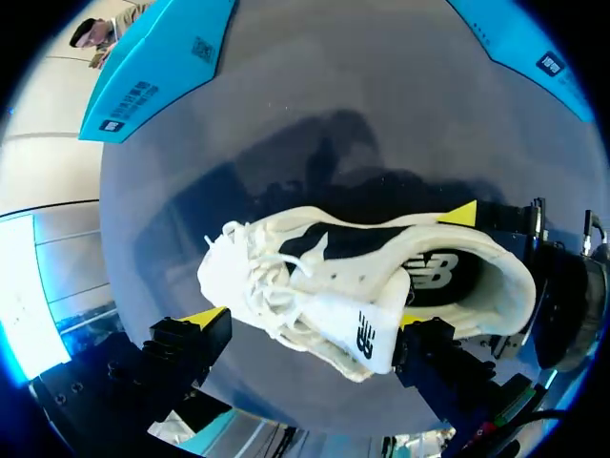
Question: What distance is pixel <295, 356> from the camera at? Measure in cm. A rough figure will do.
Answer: approximately 23 centimetres

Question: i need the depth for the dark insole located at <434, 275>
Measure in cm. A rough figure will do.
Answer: approximately 14 centimetres

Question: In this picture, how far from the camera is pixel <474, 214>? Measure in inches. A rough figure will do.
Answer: approximately 4 inches

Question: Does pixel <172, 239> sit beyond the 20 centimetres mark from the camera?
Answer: yes

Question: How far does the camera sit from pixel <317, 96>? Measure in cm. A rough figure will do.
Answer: approximately 18 centimetres

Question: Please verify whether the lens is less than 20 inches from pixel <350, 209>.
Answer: yes

